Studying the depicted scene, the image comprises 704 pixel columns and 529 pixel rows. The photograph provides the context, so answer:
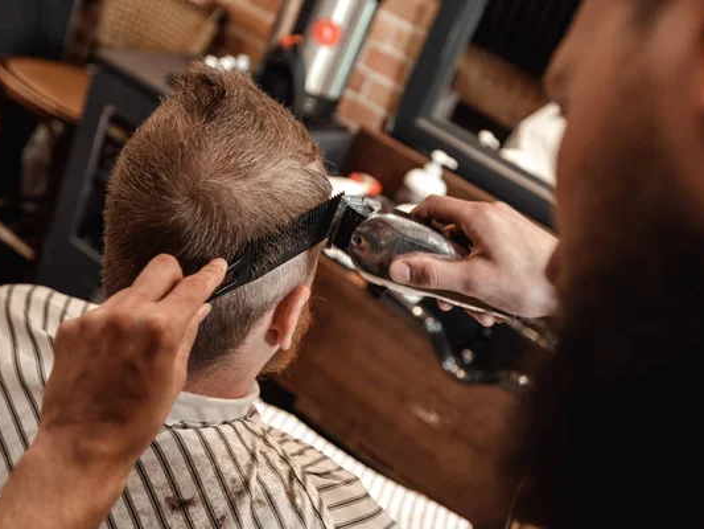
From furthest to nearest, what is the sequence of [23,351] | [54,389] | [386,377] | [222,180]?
[386,377], [23,351], [222,180], [54,389]

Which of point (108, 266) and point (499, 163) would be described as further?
point (499, 163)

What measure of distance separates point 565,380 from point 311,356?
5.63 ft

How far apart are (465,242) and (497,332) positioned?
3.02 ft

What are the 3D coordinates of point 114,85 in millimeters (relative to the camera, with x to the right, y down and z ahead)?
(-691, -520, 2174)

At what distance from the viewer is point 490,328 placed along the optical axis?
2021 mm

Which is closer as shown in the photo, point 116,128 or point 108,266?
point 108,266

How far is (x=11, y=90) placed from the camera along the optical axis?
8.23ft

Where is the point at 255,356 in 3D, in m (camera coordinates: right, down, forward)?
(-0.15, 0.15, 1.20)

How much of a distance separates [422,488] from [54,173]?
5.17 ft

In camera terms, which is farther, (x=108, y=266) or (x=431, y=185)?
(x=431, y=185)

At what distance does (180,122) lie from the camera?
3.50 feet

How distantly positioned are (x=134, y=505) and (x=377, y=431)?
48.5 inches

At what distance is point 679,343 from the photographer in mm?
500

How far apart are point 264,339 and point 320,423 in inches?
47.9

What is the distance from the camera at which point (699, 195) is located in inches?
18.4

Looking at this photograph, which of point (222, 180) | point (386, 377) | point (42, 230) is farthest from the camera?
point (42, 230)

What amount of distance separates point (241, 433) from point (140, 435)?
1.63 ft

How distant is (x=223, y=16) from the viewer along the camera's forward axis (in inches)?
109

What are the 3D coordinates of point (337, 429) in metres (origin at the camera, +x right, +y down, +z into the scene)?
(-0.04, 0.50, 2.26)

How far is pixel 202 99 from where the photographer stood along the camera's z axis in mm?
1089

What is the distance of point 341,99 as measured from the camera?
8.27ft

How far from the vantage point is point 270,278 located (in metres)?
1.12
